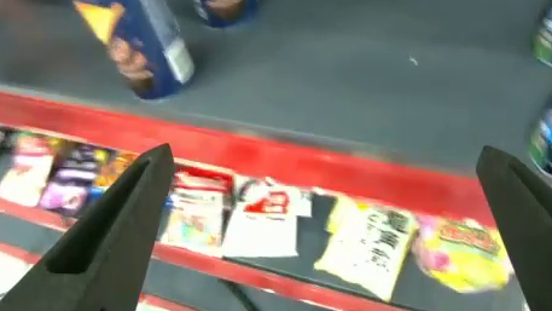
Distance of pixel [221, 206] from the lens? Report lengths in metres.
about 0.753 metres
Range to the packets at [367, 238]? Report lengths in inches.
about 26.5 inches
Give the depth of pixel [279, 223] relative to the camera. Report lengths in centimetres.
about 71.6 centimetres
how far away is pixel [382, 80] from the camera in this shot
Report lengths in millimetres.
about 360 millimetres
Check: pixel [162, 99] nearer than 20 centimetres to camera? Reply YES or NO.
NO
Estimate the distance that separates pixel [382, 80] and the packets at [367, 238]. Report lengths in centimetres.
about 38.2 centimetres
